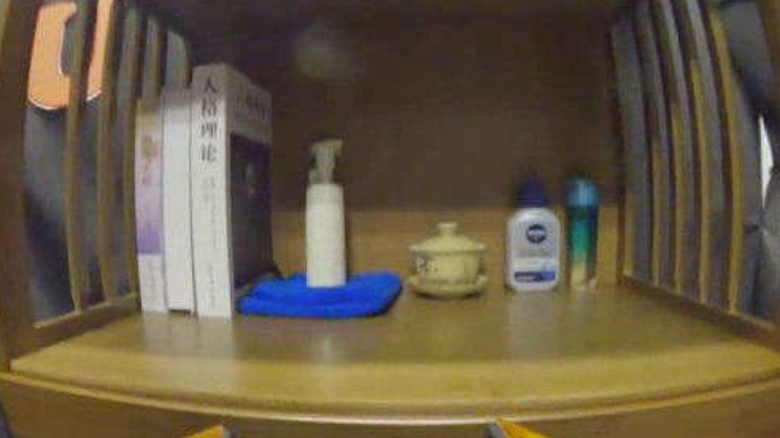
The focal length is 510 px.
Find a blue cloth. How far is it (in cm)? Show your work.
Pixel: (281, 295)
Edges: (240, 299), (397, 293)
Apparent size = sqrt((397 - 240)**2 + (299 - 293)**2) = 157 px
True size ~ 15.1 cm
Depth = focal length * true size / apparent size = 510 * 15.1 / 157 = 49.1 cm
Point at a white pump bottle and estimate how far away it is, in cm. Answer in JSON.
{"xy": [324, 192], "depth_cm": 55.5}
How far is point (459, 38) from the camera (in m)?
0.60
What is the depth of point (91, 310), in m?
0.40
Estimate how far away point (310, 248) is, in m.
0.56
